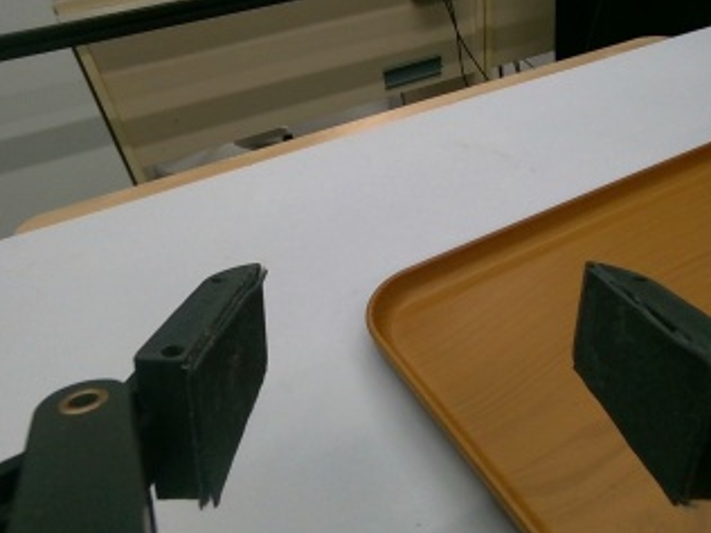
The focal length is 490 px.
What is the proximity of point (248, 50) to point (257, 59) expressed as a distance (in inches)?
1.30

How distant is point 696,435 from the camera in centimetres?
6.7

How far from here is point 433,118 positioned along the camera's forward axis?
1.472 ft

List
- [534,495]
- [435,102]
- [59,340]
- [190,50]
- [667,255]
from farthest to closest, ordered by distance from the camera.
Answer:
[190,50] > [435,102] > [59,340] > [667,255] > [534,495]

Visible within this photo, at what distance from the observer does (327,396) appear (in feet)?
0.63

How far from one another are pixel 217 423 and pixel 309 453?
0.11 meters

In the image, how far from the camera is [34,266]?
0.32 meters

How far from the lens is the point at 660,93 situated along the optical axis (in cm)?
41.3

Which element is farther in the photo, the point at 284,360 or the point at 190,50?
the point at 190,50

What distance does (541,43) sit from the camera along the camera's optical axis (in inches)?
64.25

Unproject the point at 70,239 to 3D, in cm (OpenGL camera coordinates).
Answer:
(-20.2, 1.9, -35.0)

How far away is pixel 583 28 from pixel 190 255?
143.9 cm

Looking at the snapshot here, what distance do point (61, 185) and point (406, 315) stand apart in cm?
131.3

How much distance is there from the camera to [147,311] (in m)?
0.26

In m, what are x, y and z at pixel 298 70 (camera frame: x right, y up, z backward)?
(-0.163, 0.559, -1.393)

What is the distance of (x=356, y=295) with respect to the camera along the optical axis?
0.24m

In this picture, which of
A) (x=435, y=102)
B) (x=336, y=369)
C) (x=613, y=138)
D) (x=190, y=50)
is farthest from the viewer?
(x=190, y=50)

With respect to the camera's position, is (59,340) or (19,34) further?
(19,34)

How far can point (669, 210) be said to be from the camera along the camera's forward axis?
0.26m

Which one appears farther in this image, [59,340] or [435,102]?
[435,102]

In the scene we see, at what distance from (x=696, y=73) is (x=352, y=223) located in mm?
380

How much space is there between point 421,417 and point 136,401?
0.13 metres

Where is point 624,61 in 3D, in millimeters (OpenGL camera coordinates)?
(284, 216, -503)
